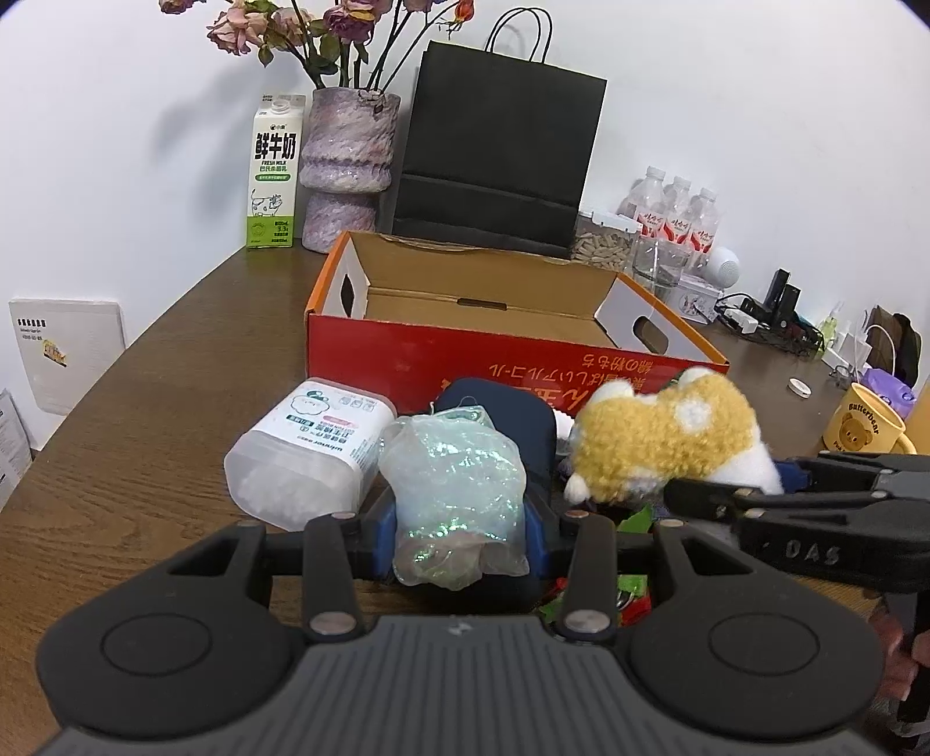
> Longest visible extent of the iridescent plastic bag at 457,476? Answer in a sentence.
I'd guess 5.8 centimeters.
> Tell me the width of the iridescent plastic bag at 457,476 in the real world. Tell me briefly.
4.0 centimeters, roughly.
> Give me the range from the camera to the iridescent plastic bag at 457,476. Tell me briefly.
Roughly 13.0 centimeters from the viewpoint.
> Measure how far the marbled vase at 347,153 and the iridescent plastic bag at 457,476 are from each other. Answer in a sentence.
They're about 51.2 centimeters apart.
